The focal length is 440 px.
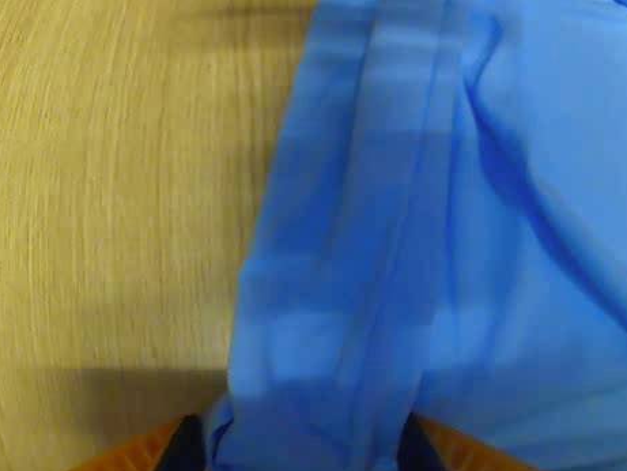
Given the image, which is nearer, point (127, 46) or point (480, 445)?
point (480, 445)

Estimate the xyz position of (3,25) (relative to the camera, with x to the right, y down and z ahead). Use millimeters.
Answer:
(-169, -136, 168)

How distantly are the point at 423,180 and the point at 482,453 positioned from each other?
10.3 cm

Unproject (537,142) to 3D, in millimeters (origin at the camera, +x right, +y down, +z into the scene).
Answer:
(87, -42, 150)

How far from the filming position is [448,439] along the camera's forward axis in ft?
0.382

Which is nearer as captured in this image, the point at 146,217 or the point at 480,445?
the point at 480,445

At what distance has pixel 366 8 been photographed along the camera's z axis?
6.58 inches

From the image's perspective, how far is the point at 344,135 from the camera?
0.153 meters

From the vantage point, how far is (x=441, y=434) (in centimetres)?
11.9

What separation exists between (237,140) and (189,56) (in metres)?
0.052

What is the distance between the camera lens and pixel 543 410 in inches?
5.16

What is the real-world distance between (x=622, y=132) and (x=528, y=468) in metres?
0.164

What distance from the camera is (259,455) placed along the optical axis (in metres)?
0.124

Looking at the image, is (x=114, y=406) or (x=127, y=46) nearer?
(x=114, y=406)

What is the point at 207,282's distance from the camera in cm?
14.2

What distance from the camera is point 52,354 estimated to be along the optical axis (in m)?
0.132

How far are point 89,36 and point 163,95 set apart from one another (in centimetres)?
6.4

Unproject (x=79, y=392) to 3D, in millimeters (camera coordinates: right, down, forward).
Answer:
(-84, 63, 130)

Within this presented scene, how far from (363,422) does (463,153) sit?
0.113 metres

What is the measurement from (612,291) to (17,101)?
267 mm

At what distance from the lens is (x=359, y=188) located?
14.5 centimetres
